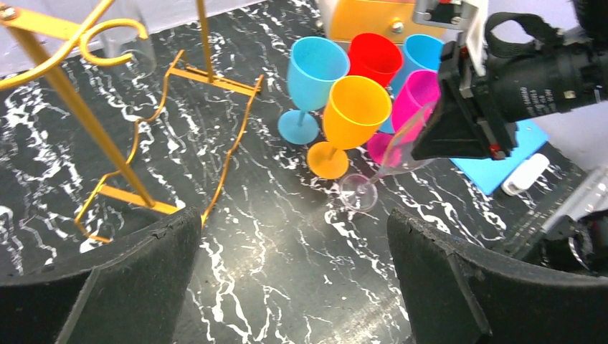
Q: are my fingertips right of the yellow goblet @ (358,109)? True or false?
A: false
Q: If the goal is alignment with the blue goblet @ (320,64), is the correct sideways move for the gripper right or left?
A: right
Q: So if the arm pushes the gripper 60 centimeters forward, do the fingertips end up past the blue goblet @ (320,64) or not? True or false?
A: true
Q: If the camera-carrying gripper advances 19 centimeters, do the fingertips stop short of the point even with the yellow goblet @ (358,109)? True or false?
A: true
